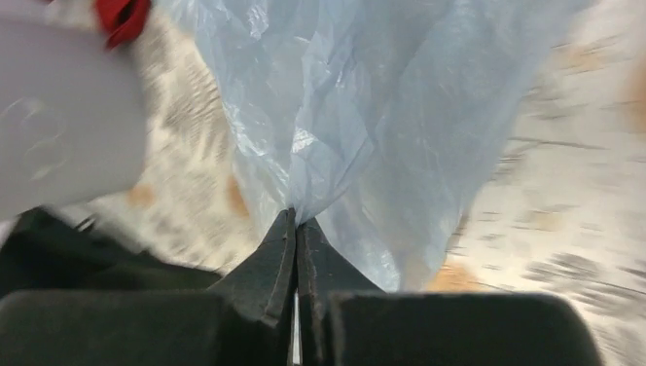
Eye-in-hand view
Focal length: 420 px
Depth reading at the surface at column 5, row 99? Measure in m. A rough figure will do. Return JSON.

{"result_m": 0.33}

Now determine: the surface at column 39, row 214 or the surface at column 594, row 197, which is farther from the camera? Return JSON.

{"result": "surface at column 39, row 214"}

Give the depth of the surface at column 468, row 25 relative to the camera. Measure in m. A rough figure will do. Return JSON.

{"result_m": 0.21}

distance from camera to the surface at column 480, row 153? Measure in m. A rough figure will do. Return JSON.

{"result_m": 0.22}

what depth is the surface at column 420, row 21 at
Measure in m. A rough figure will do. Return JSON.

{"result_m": 0.22}

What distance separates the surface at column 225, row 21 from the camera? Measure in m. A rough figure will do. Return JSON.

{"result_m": 0.22}

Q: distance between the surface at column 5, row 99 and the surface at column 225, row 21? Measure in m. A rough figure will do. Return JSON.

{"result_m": 0.24}

